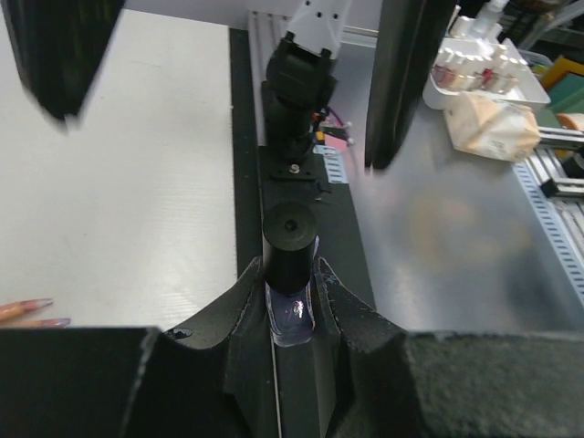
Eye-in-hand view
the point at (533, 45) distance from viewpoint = 2335 mm
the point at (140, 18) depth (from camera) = 600 mm
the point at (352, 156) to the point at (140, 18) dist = 430 mm
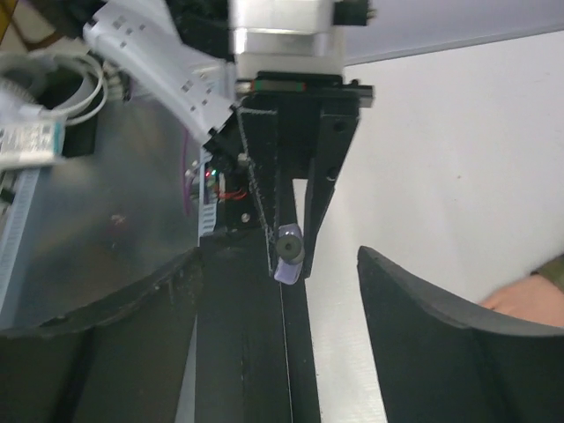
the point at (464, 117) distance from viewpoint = 609 mm
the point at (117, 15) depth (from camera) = 409 mm
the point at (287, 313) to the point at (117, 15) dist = 443 mm
